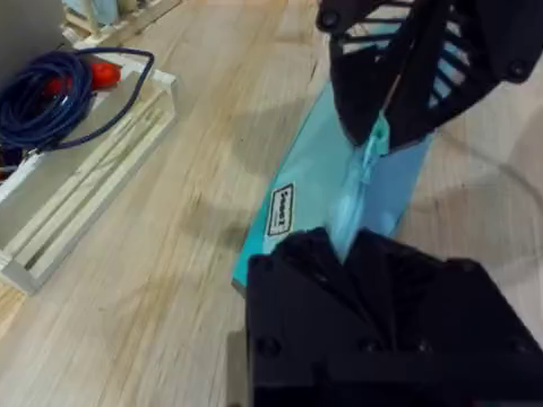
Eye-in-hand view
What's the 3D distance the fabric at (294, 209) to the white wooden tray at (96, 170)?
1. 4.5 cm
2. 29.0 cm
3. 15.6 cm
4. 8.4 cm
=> 3
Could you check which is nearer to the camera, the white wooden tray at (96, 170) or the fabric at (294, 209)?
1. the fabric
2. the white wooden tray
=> 1
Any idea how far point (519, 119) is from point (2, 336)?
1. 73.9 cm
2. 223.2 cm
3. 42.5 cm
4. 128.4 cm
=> 3
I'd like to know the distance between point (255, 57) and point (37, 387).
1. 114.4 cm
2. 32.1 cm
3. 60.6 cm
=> 2
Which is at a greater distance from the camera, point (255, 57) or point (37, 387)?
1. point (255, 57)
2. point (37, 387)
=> 1
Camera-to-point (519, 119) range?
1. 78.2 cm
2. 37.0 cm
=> 2
